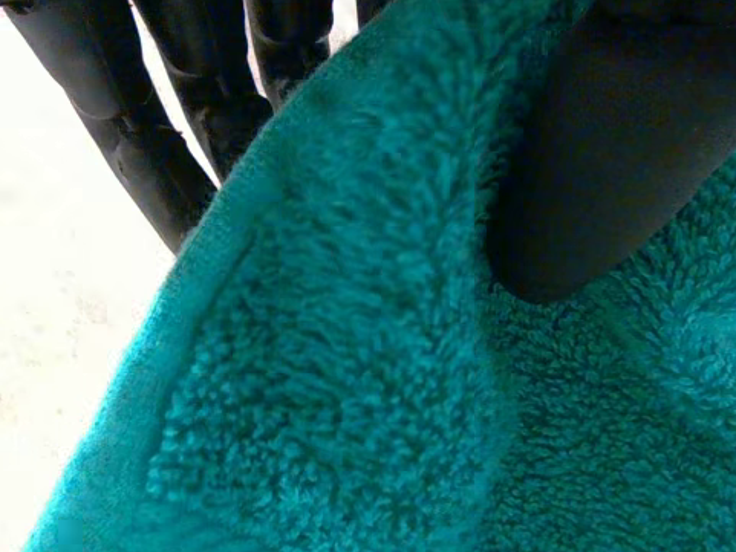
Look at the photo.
Less than 400 millimetres from the camera: is that where the surface at [3, 167] is? (yes/no)
=> no
Estimate how far from the lens the surface at [103, 324] is. (in mm) Digits only.
=> 566
What distance is there between the surface at [55, 344] and the surface at [3, 167] in mm? Digits only.
=> 162
Distance between the surface at [0, 416] and the surface at [28, 309] please
(in mm) Digits only.
=> 100
is the surface at [156, 266] closer than 400 millimetres to the camera
(yes/no)
=> no
